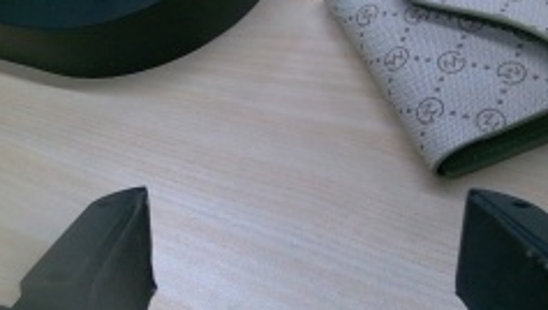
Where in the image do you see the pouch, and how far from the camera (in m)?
(477, 40), 0.163 m

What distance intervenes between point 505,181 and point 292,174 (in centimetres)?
6.8

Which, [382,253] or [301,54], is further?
[301,54]

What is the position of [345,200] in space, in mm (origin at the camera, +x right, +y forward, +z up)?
(23, 164, -15)

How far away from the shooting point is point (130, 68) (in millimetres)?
219

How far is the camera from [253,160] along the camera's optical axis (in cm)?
18.1

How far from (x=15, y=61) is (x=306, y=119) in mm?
152

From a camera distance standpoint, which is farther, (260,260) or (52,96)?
(52,96)

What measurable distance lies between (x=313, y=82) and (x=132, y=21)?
7.5cm

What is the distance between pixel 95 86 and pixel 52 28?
3.0 cm

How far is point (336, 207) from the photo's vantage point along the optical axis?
16.3cm

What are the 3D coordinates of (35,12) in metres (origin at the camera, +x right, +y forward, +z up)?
(-0.124, 0.263, 0.074)

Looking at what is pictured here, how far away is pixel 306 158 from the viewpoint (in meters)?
0.177

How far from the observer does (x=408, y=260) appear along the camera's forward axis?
148 mm

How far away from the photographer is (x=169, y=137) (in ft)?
0.642

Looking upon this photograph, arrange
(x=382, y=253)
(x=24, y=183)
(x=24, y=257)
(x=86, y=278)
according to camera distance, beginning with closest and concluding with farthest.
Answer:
(x=86, y=278), (x=382, y=253), (x=24, y=257), (x=24, y=183)

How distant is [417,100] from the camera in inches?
6.31

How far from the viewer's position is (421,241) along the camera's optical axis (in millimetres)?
151
